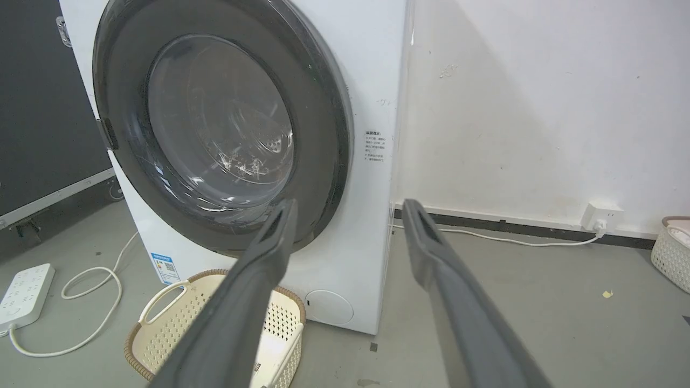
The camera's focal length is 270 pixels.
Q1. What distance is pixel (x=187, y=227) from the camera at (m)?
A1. It's about 0.532 meters away.

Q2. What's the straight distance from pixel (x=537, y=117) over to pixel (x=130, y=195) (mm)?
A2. It comes to 1116 millimeters.

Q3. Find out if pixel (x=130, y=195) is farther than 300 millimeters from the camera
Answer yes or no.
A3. Yes.

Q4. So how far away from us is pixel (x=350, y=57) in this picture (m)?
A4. Looks like 0.352 meters.

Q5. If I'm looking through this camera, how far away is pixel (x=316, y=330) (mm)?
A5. Depth: 639 millimeters.

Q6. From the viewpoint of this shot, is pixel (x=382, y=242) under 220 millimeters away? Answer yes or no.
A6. No.

